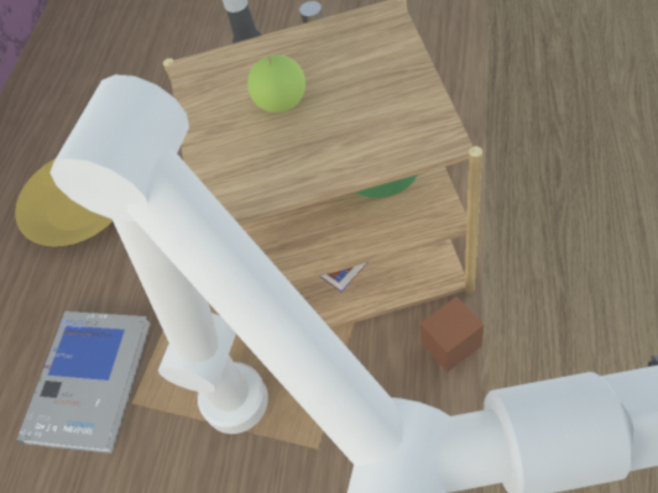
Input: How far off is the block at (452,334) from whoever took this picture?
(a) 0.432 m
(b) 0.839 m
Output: (b)
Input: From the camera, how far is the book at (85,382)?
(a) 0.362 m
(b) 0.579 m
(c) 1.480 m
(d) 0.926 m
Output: (d)
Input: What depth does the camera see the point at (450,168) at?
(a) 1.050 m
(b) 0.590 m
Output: (a)
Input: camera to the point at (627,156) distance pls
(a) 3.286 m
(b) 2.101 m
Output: (b)
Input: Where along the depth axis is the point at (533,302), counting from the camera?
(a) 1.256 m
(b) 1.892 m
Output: (b)
